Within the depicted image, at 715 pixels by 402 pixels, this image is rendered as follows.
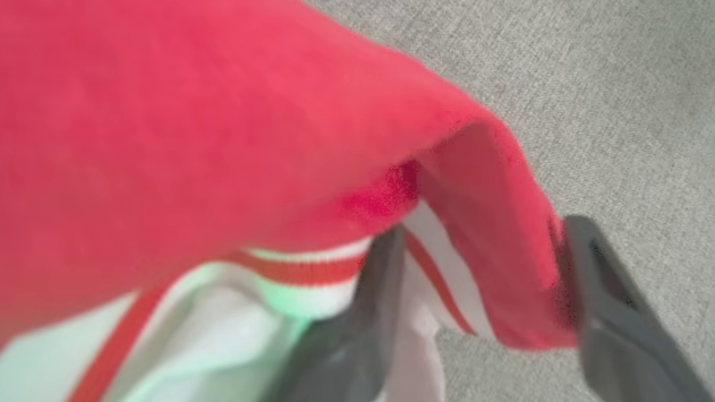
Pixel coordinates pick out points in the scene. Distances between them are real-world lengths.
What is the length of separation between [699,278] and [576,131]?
0.250 feet

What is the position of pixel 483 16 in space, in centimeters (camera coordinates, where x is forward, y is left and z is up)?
(16.7, -3.8, 5.8)

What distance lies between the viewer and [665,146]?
0.185 metres

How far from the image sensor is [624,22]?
0.186m

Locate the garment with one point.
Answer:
(52,87)

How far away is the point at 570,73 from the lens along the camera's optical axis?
0.174m

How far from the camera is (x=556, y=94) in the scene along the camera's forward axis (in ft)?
0.562

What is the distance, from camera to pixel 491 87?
6.47 inches

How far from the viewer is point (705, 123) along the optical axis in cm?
19.4

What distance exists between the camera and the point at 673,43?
193 millimetres

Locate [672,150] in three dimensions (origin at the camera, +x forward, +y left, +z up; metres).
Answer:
(0.186, -0.115, 0.019)

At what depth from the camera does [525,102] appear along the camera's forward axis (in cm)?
16.7
